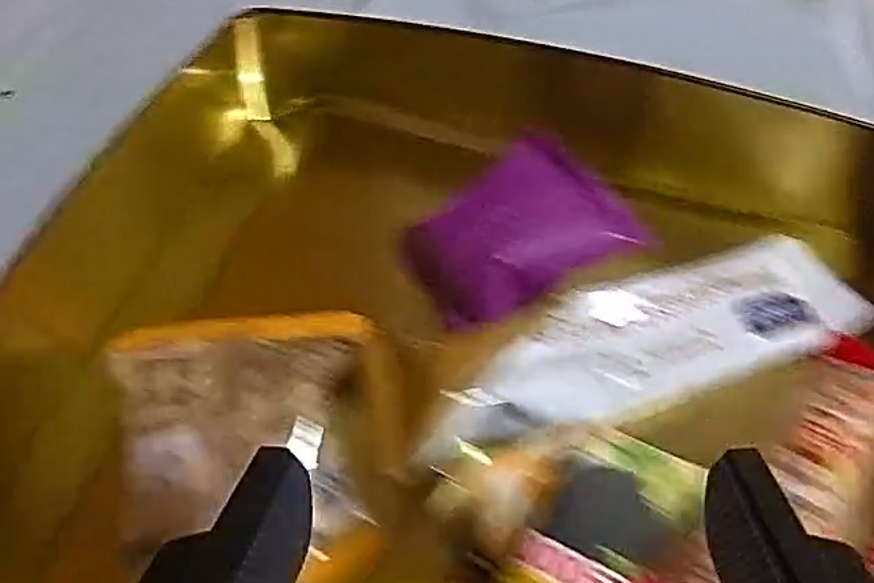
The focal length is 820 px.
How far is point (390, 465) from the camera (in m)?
0.20
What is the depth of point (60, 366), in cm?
22.1
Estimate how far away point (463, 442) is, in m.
0.20
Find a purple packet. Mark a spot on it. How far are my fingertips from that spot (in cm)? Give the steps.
Where the fingertips would meet: at (505, 452), depth ≈ 13.1 cm
Purple packet: at (535, 217), depth ≈ 24.0 cm
Forward = object depth − fingertip depth = 24.0 − 13.1 = 10.9 cm
Right of the fingertips ≈ 0.9 cm
Down from the fingertips ≈ -4.1 cm
Total distance = √(forward² + right² + down²) = √(10.9² + 0.9² + (-4.1)²) = 11.7 cm
